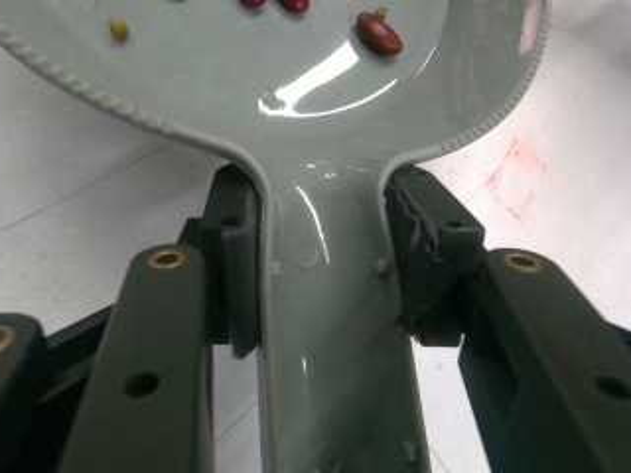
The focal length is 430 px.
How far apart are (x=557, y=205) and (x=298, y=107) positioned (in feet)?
0.571

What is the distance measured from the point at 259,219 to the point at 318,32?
0.073 meters

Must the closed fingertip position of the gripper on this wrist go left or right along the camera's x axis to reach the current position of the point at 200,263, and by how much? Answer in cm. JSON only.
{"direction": "left", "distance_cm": 1.9}

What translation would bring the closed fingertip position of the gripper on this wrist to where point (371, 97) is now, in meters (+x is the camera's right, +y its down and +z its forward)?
(0.018, -0.037, 0.022)

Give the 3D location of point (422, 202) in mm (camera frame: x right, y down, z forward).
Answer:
(21, -7, 87)

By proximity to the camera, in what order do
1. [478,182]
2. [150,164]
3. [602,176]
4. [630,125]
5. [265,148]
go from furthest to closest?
[630,125] → [602,176] → [478,182] → [150,164] → [265,148]

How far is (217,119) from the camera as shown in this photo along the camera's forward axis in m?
0.111

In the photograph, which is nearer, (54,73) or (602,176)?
(54,73)

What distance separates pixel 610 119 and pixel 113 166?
295 mm

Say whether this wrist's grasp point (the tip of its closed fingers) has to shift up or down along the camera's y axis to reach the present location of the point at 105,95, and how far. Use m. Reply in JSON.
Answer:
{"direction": "up", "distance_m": 0.022}

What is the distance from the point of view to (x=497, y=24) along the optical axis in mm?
126

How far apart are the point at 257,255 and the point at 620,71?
13.14 inches

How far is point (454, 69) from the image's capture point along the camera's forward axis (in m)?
0.126

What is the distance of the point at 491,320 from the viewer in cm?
7.4

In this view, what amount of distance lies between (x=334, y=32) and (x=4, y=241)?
0.394 ft

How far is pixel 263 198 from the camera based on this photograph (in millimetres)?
92

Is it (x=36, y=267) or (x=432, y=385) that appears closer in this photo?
(x=36, y=267)

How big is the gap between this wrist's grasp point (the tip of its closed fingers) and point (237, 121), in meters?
0.033

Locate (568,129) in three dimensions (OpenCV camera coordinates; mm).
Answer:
(149, -63, 259)

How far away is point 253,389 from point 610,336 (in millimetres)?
107

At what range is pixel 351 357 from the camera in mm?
84

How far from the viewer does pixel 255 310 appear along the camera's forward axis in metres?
0.084

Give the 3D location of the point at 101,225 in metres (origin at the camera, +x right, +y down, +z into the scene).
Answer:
(-0.071, -0.004, 0.138)

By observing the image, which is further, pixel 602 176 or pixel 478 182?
pixel 602 176

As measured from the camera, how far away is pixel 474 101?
11.3cm

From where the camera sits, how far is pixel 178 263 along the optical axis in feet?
0.244

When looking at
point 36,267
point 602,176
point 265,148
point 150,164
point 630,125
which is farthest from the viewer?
point 630,125
